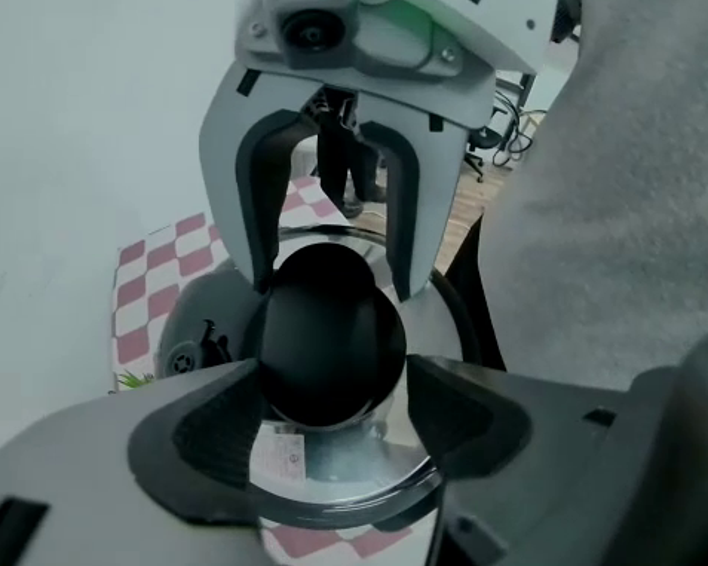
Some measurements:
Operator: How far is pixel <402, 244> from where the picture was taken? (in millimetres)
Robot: 115 millimetres
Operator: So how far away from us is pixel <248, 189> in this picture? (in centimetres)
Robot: 9.6 centimetres
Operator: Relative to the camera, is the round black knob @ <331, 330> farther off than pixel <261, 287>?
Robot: no
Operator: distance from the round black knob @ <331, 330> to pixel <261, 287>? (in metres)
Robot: 0.069 metres
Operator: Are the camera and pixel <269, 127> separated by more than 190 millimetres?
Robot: no
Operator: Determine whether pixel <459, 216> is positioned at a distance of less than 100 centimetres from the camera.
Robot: no
